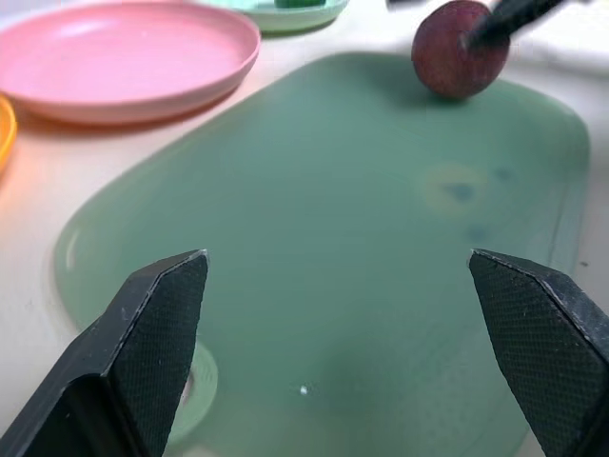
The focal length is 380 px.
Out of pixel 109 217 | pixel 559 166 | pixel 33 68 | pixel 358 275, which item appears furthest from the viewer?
pixel 33 68

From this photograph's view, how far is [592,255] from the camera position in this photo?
17.4 cm

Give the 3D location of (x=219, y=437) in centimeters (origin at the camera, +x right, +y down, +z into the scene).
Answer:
(-2.7, 6.5, 11.6)

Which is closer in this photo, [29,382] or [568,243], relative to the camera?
[29,382]

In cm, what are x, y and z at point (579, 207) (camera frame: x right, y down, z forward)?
(14.5, -1.2, 19.6)

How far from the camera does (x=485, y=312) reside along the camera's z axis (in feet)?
0.306

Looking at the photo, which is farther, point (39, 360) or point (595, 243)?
point (595, 243)

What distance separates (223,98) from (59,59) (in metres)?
0.152

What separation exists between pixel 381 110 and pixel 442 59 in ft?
0.163

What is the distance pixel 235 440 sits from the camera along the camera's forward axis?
11.5 cm

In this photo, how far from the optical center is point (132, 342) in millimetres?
63

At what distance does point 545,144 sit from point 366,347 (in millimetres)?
191

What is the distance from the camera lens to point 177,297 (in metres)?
0.082

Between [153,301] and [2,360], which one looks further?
[2,360]

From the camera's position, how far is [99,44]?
32.8 cm

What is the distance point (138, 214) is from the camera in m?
0.186

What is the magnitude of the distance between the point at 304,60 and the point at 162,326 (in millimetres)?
307

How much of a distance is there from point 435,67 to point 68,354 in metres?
0.250

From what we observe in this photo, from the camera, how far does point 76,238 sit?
0.573ft

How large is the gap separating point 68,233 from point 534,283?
0.620ft

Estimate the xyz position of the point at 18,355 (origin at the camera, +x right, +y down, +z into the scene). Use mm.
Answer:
(-106, 47, 137)

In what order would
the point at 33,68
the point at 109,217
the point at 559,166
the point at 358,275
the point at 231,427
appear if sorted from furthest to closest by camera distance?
the point at 33,68 → the point at 559,166 → the point at 109,217 → the point at 358,275 → the point at 231,427

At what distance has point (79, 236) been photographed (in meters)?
0.176
